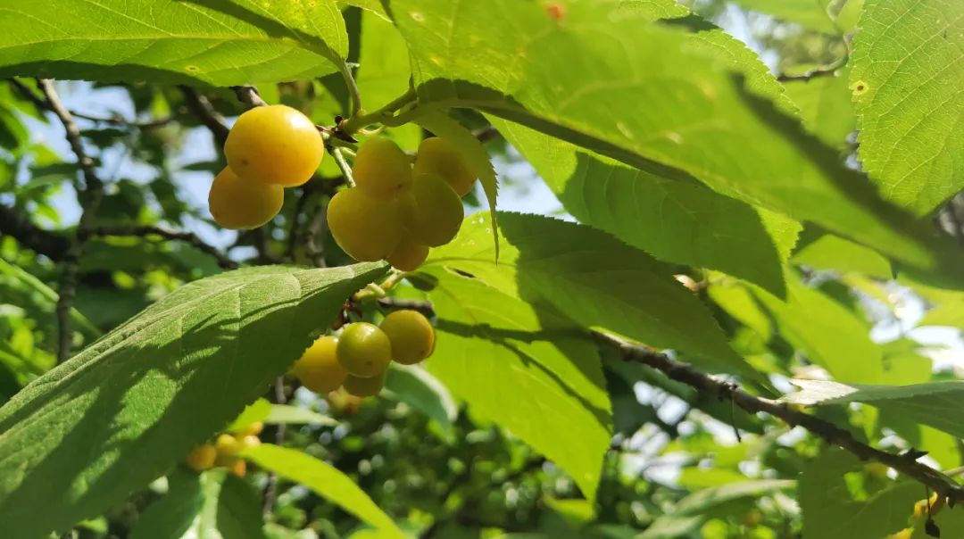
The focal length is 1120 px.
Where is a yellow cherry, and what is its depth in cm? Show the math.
Position in the image: (274, 145)
Edge pixels: (226, 142), (324, 151)
Size in pixels = √((324 - 226)² + (151 - 142)²) = 98 px
Real size ≈ 1.5 cm
Distance from the camera = focal length × real size / size in pixels = 1120 × 1.5 / 98 = 17.1 cm
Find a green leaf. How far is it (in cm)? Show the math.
Position in the image: (591, 282)
Edge pixels: (461, 232), (753, 371)
Size in pixels = √((753 - 461)² + (371 - 232)²) = 323 px
Real size ≈ 5.9 cm
Distance from the camera = focal length × real size / size in pixels = 1120 × 5.9 / 323 = 20.5 cm
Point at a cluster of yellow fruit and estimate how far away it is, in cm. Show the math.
Position in the image: (364, 354)
Edge pixels: (298, 379), (433, 328)
Size in pixels = √((433 - 298)² + (379 - 328)²) = 144 px
Real size ≈ 2.8 cm
Distance from the camera = focal length × real size / size in pixels = 1120 × 2.8 / 144 = 21.8 cm
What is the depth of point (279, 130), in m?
0.173
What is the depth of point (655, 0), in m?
0.189
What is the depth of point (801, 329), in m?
0.290
